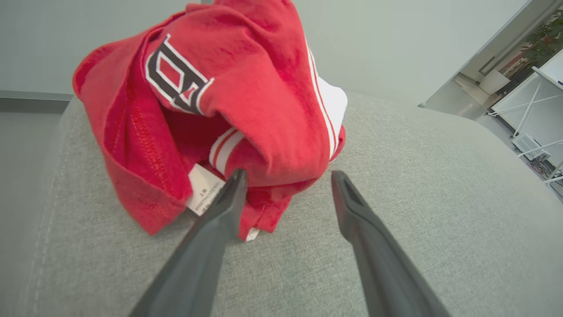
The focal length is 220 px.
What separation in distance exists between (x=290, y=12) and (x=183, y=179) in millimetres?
111

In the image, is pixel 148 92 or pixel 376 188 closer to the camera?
pixel 148 92

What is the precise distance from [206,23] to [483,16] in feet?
3.376

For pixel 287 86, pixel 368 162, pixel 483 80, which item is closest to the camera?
pixel 287 86

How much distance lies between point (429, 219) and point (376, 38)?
59.8 cm

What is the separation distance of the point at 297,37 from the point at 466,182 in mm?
347

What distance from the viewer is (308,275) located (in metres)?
0.145

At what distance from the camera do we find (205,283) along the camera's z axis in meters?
0.063

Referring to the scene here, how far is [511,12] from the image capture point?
2.359 ft

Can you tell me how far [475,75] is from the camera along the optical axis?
12.387ft

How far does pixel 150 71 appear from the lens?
0.371 feet

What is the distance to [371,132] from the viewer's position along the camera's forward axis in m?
0.307

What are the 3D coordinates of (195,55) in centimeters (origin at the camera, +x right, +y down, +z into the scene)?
(-4.4, -5.2, 10.7)

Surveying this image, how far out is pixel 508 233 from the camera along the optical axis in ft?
0.886

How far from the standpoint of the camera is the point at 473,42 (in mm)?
788

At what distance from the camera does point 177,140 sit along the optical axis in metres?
0.134

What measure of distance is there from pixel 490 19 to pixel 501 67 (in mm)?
3899

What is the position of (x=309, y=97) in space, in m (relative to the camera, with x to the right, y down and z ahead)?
(0.014, -0.030, 0.106)

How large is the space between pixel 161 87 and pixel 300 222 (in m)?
0.130

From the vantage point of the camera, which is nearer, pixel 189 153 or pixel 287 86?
pixel 287 86

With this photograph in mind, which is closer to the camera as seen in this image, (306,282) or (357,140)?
(306,282)

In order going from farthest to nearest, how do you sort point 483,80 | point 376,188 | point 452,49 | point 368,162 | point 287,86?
point 483,80 > point 452,49 > point 368,162 > point 376,188 > point 287,86

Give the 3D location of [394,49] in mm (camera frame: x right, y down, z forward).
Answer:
(369, -355, 689)
